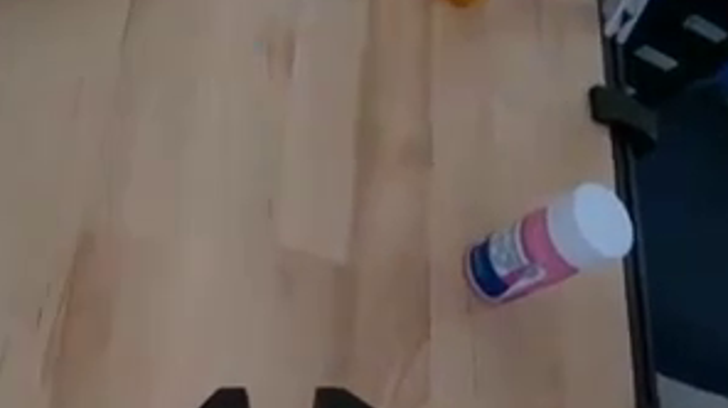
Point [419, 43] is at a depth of 19.8 in.
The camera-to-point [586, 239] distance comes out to 15.4 in.
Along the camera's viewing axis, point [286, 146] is 16.1 in out.
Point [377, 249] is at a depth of 16.4 in.
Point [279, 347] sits 14.1 in from the camera.
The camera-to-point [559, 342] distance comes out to 18.5 in.
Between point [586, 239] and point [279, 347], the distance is 5.9 in.
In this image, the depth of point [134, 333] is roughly 12.6 in.
